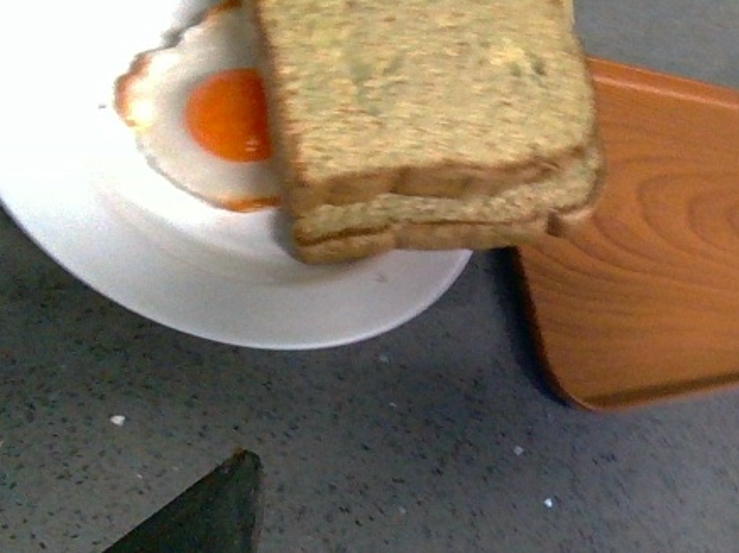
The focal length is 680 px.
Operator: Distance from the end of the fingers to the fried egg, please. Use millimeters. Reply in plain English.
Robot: Distance from the claw tips to the fried egg is estimated at 221 mm.
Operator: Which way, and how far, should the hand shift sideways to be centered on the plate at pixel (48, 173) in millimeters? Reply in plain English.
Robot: The horizontal offset in the image from the tool tip to the plate is 155 mm to the left.
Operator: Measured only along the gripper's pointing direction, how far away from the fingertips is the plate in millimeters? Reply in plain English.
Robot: The gripper's remaining advance to be level with the plate is 151 mm.
